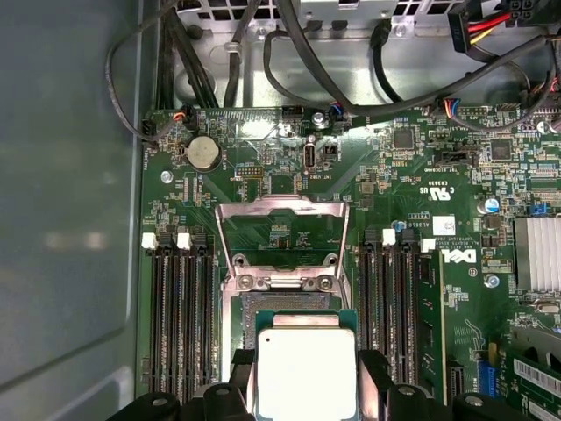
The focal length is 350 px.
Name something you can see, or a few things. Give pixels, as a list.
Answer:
- cpu cover (280, 208)

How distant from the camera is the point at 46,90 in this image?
0.135 metres

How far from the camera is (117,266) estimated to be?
193mm

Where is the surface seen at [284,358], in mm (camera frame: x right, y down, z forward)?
(2, 60, 144)

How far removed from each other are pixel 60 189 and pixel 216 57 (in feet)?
0.476

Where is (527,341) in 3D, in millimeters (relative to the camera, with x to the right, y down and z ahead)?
(119, 61, 166)

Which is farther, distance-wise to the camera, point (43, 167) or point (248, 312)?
point (248, 312)

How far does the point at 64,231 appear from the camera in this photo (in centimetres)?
14.8

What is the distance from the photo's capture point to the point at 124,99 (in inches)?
7.87

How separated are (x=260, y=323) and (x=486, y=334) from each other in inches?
5.51

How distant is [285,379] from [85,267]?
0.106m

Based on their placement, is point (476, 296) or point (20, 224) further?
point (476, 296)

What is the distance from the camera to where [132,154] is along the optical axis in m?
0.211

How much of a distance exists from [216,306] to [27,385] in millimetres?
98

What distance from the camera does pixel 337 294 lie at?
204 millimetres

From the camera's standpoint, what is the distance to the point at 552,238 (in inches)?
7.62

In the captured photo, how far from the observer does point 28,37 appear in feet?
0.411
